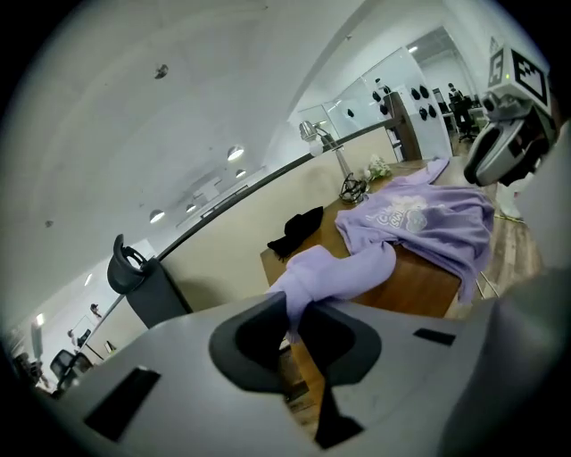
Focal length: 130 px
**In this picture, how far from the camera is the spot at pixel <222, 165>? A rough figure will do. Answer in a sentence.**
Along the camera's viewing axis, the spot at pixel <222, 165> is 4.22 meters out.

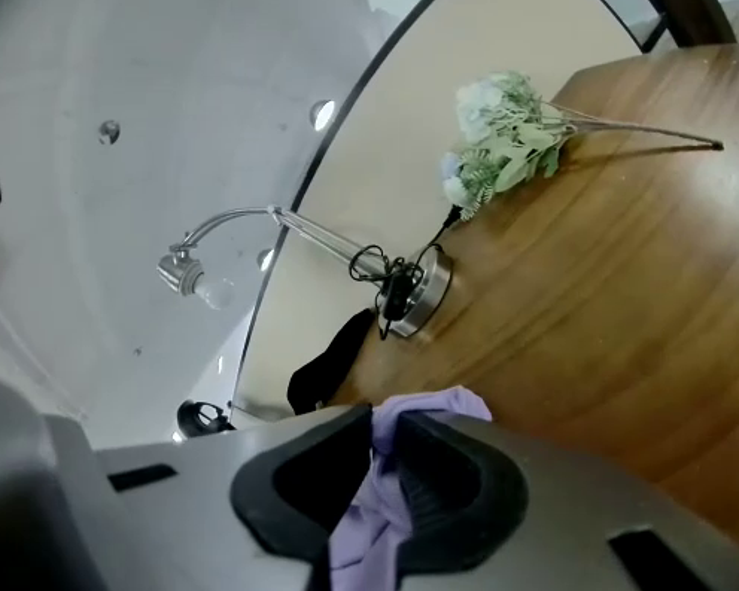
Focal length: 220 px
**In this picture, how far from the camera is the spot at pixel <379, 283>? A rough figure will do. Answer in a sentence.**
Along the camera's viewing axis, the spot at pixel <379, 283> is 0.33 meters out.

